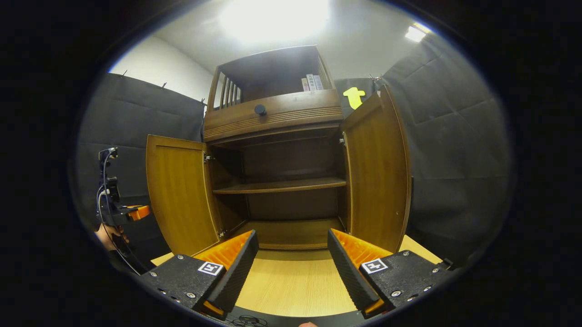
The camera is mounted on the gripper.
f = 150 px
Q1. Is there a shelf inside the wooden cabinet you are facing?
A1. Yes, there is a shelf across the inside of the cabinet.

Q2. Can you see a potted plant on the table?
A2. No, there is no potted plant on the table.

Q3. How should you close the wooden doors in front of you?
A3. Push each one gently inward.

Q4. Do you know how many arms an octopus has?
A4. An octopus has eight arms.

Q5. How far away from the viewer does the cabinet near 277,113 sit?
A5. 48.8 centimetres

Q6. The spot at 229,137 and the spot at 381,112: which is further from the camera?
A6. the spot at 229,137

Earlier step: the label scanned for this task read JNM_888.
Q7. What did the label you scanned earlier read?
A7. The label read JNM_888.

